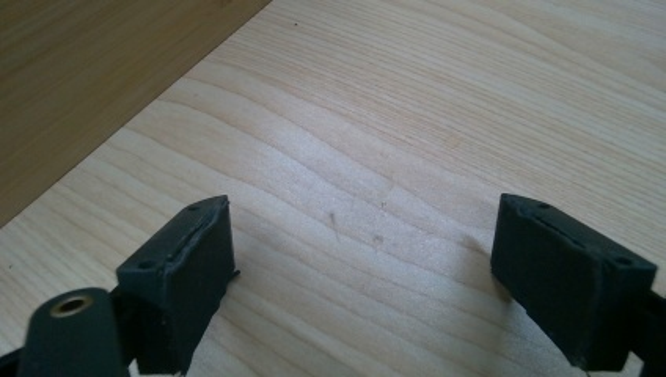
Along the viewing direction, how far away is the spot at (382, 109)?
13 cm

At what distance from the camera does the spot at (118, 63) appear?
11 cm

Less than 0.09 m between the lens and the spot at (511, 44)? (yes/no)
no

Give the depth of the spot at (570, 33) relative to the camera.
15 cm

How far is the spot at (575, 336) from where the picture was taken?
6 cm

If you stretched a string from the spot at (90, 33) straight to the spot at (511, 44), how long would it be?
16 cm

